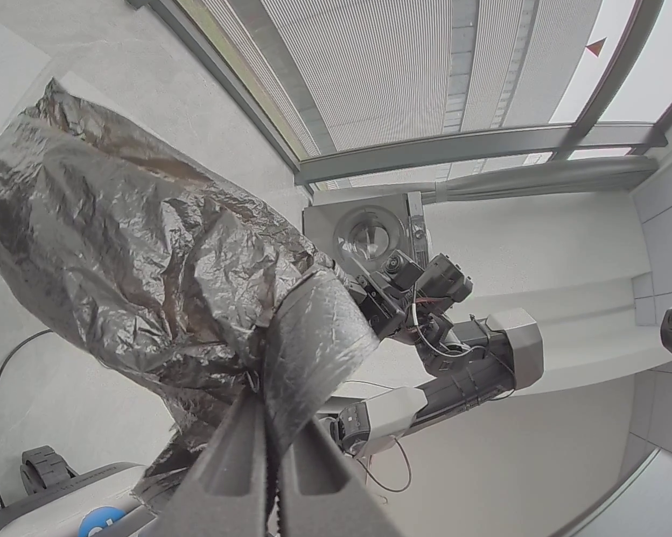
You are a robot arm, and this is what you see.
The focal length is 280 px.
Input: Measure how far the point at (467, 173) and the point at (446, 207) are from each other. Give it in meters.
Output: Around 0.294 m.
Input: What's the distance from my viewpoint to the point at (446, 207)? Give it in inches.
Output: Close to 79.9 in.
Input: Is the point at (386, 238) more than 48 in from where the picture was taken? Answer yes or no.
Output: yes
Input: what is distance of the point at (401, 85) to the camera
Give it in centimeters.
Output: I'd estimate 119.0 cm.
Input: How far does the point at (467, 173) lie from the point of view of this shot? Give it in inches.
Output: The camera is 76.4 in from the point at (467, 173).
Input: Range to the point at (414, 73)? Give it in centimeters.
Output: Its depth is about 111.9 cm.
